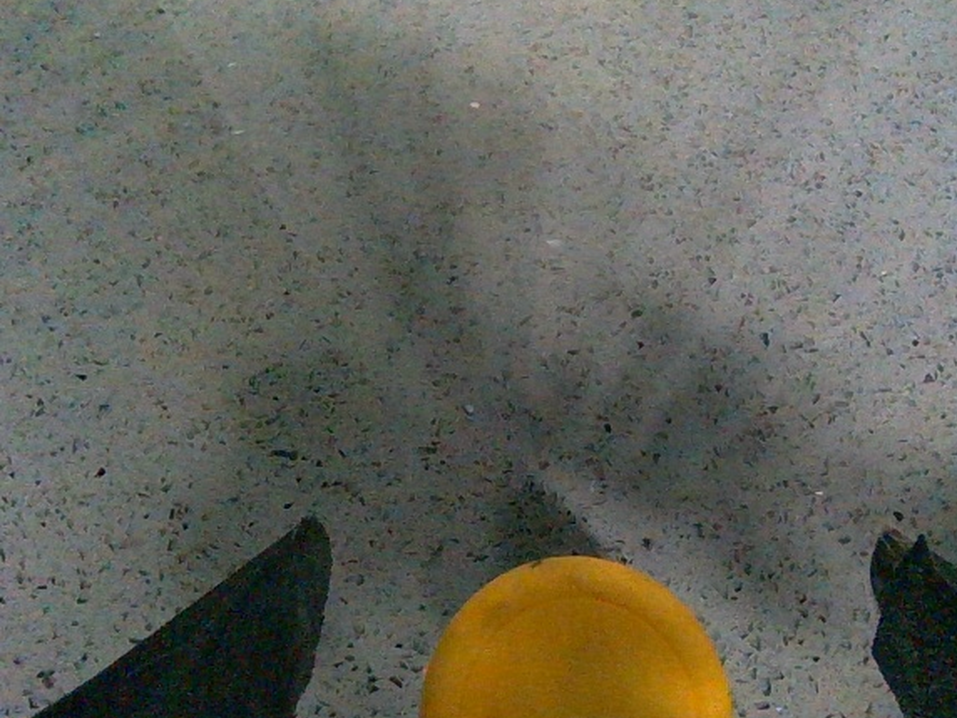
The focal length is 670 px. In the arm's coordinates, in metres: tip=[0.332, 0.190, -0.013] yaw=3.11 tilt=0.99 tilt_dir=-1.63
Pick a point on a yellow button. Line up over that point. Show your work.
Yellow button: at (578, 682)
Going straight down, the gripper lands at: (559, 605)
Gap right in the image ≈ -0.004 m
Gap up in the image ≈ -0.020 m
Image right, in the arm's axes = (cos(yaw), sin(yaw)) = (cos(3.11), sin(3.11)) = (-1.000, 0.032)
Image up, in the arm's axes = (-sin(yaw), cos(yaw)) = (-0.032, -1.000)
Move = gap right × image right + gap up × image up = -0.004 × (-1.000, 0.032) + (-0.020) × (-0.032, -1.000) = (0.005, 0.020) m
Goal = tip + move = (0.332, 0.190) + (0.005, 0.020) = (0.337, 0.210) m
Length of the move = √(0.005² + 0.020²) = 0.021 m
Already lined up (within 0.02 m)? 0.021 ≥ 0.02, so no
